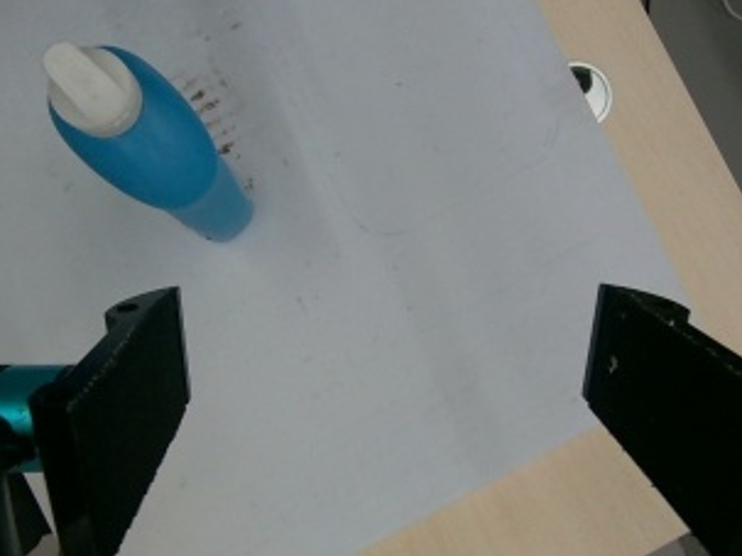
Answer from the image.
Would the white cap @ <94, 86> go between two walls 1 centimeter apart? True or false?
false

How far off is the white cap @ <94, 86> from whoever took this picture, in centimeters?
20.1 centimeters

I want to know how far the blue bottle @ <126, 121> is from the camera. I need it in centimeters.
21.5 centimeters

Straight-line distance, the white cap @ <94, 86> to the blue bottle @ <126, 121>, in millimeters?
18 millimeters

